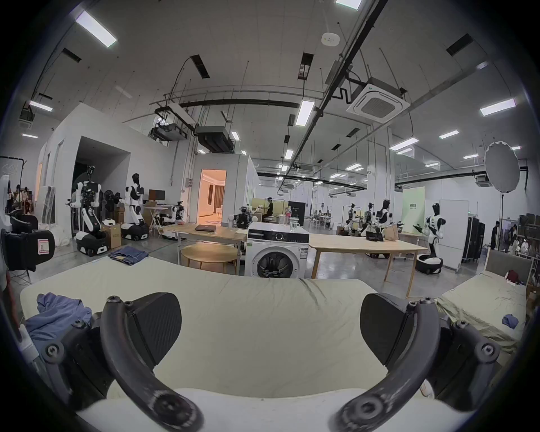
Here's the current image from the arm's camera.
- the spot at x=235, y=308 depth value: 26 in
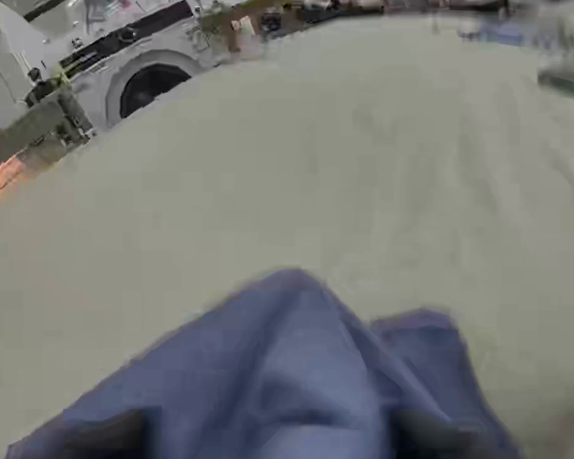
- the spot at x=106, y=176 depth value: 20 in
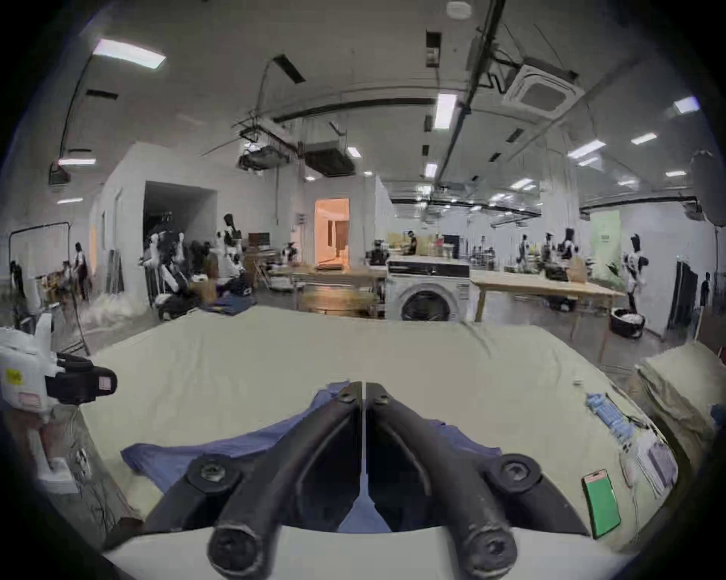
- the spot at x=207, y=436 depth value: 12 in
